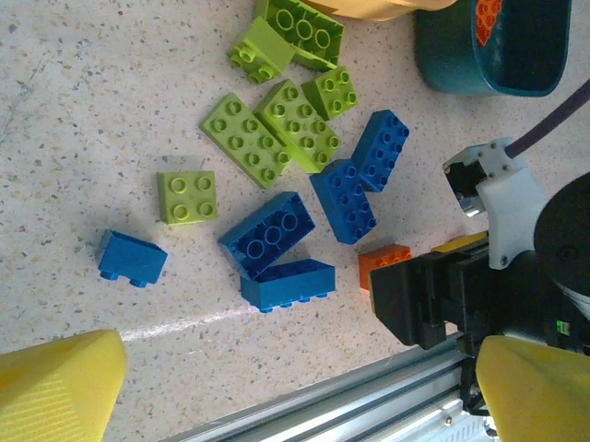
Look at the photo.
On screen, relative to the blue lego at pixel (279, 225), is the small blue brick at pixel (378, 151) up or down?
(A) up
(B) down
(A) up
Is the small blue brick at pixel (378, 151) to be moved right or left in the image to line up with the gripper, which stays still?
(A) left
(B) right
(A) left
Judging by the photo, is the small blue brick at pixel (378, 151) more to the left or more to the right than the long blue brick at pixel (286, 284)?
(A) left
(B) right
(B) right
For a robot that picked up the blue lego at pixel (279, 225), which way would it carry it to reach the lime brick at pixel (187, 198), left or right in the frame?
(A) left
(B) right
(A) left
